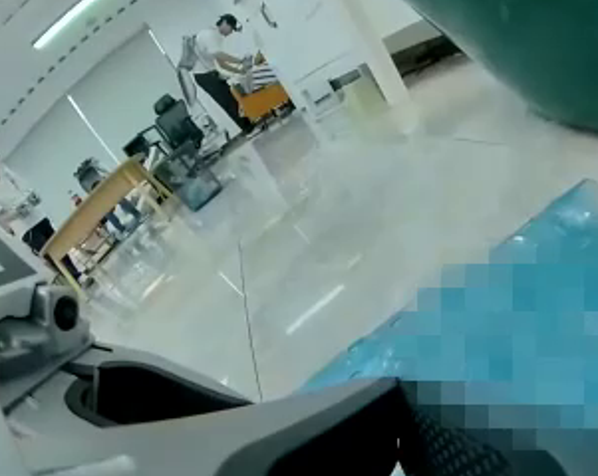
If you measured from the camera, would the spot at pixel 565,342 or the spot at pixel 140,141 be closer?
the spot at pixel 565,342

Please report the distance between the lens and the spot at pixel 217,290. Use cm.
54.8cm

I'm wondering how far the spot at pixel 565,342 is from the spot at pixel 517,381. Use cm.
3.6cm

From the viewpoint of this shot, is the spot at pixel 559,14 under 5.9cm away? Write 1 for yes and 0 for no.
0

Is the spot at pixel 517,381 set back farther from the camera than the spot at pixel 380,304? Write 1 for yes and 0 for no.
0

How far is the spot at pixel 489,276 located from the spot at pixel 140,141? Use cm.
516.0cm

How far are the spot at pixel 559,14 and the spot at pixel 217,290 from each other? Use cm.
59.4cm

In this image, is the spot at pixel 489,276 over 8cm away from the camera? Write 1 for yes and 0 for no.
1

